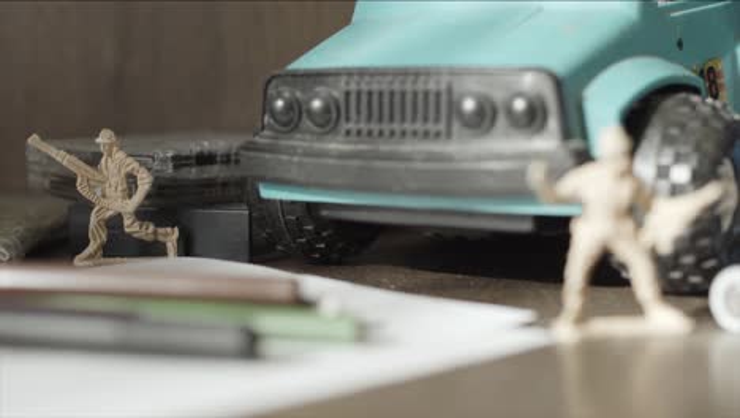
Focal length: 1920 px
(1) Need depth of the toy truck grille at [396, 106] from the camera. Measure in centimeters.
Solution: About 60.5 cm
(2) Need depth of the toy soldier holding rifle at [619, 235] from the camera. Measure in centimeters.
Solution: About 54.1 cm
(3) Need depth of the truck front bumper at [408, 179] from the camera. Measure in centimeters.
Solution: About 59.7 cm
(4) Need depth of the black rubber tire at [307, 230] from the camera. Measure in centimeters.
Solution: About 66.8 cm
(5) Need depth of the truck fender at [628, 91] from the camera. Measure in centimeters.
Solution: About 59.1 cm
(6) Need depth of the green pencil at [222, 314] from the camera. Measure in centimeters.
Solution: About 50.9 cm
